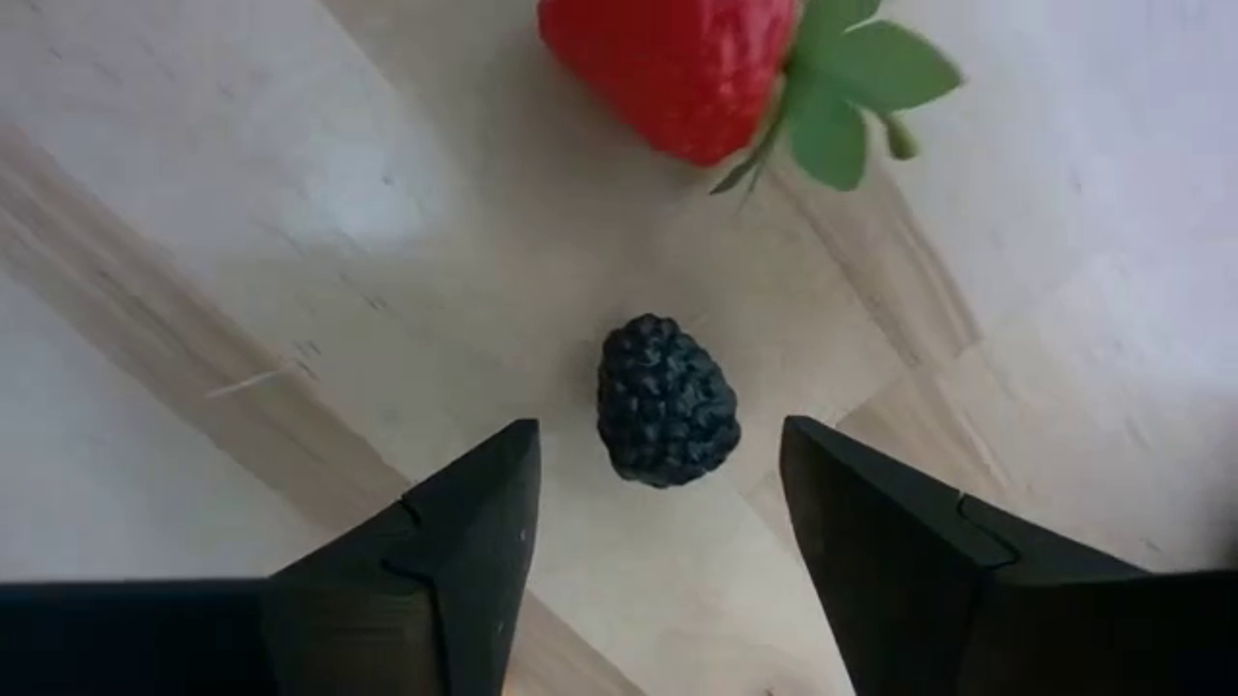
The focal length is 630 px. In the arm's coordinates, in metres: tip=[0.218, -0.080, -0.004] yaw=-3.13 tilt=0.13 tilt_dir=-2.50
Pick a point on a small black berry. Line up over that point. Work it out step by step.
Small black berry: at (668, 405)
Going straight down, the gripper lands at: (676, 451)
Error right in the picture ≈ -0.004 m
Error up in the picture ≈ 0.013 m
Picture right, in the arm's axes = (cos(yaw), sin(yaw)) = (cos(-3.13), sin(-3.13)) = (-1.000, -0.012)
Picture up, in the arm's axes = (-sin(yaw), cos(yaw)) = (0.012, -1.000)
Move = error right * picture right + error up * picture up = -0.004 * (-1.000, -0.012) + 0.013 * (0.012, -1.000) = (0.004, -0.013) m
Goal = tip + move = (0.218, -0.080) + (0.004, -0.013) = (0.222, -0.093) m
Length of the move = sqrt(0.004^2 + (-0.013)^2) = 0.014 m
Lined up before moving (within 0.02 m)? 0.014 < 0.02, so yes
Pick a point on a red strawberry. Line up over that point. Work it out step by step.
Red strawberry: at (677, 68)
Going straight down, the gripper lands at: (676, 451)
Error right in the picture ≈ -0.005 m
Error up in the picture ≈ 0.059 m
Picture right, in the arm's axes = (cos(yaw), sin(yaw)) = (cos(-3.13), sin(-3.13)) = (-1.000, -0.012)
Picture up, in the arm's axes = (-sin(yaw), cos(yaw)) = (0.012, -1.000)
Move = error right * picture right + error up * picture up = -0.005 * (-1.000, -0.012) + 0.059 * (0.012, -1.000) = (0.006, -0.059) m
Goal = tip + move = (0.218, -0.080) + (0.006, -0.059) = (0.224, -0.139) m
Length of the move = sqrt(0.006^2 + (-0.059)^2) = 0.059 m
Lined up before moving (within 0.02 m)? 0.059 >= 0.02, so no
